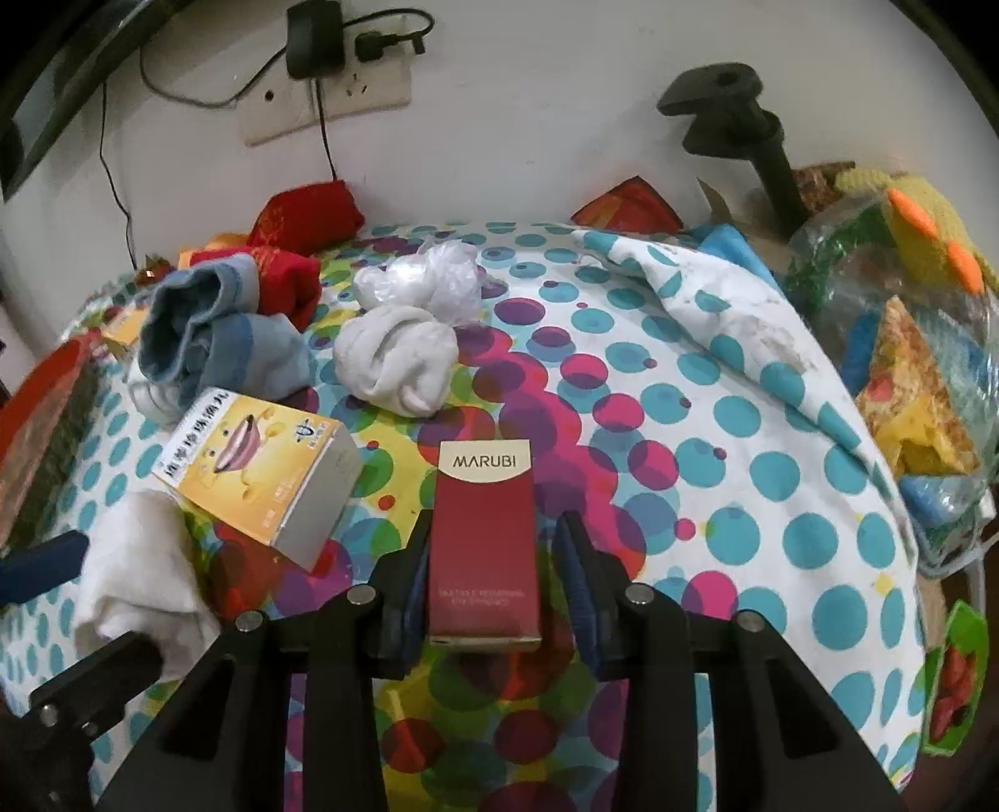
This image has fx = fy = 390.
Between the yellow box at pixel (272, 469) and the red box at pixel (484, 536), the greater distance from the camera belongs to the yellow box.
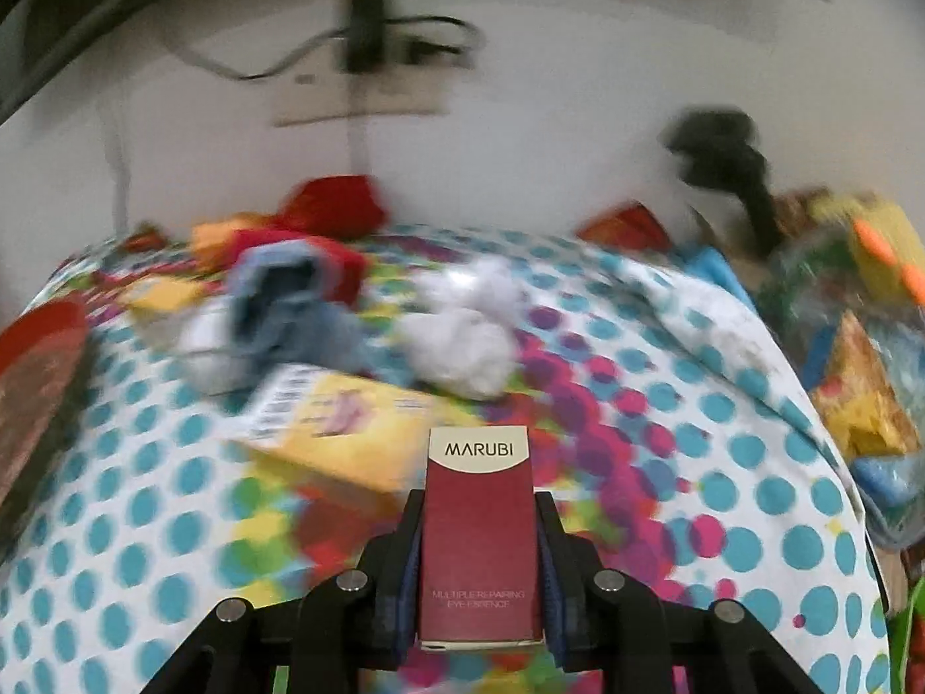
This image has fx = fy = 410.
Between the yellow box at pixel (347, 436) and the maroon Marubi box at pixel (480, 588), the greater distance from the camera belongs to the yellow box.
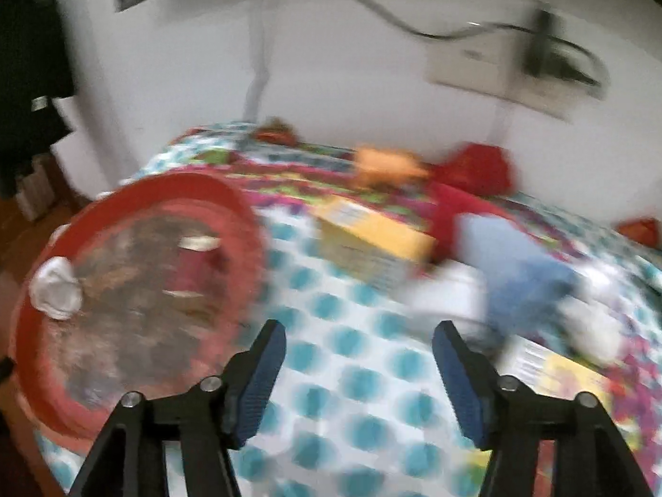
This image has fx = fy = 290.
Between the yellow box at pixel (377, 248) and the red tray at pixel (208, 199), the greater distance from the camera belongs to the red tray.
